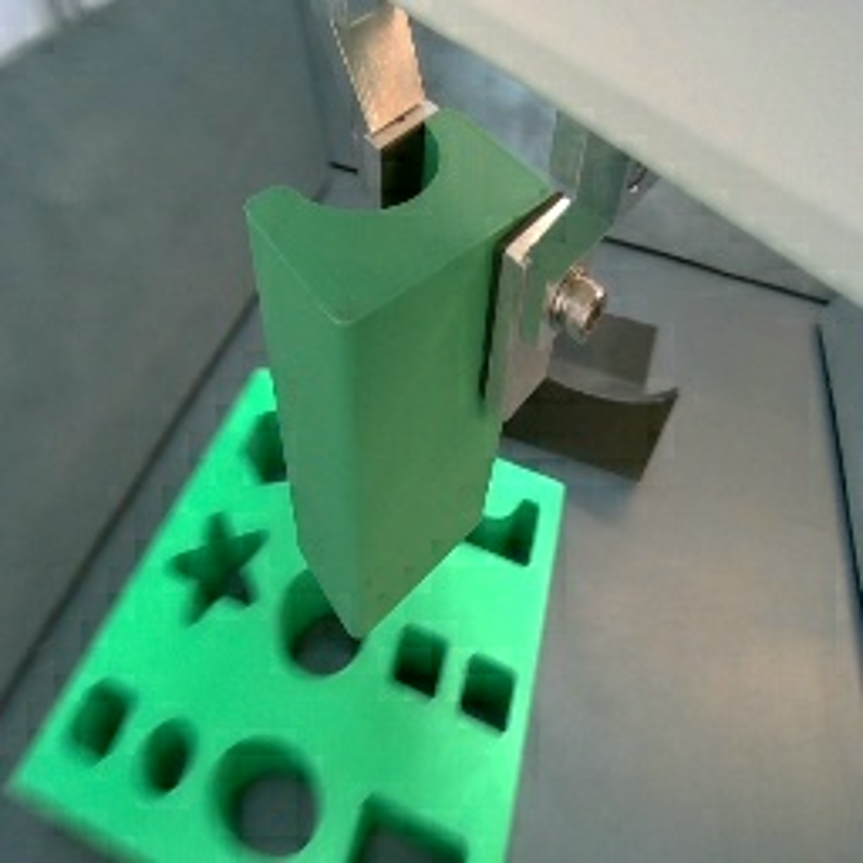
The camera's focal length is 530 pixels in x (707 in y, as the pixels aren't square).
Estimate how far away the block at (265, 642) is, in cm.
28.6
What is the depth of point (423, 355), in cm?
12.1
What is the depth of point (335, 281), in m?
0.11
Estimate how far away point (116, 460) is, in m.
0.39
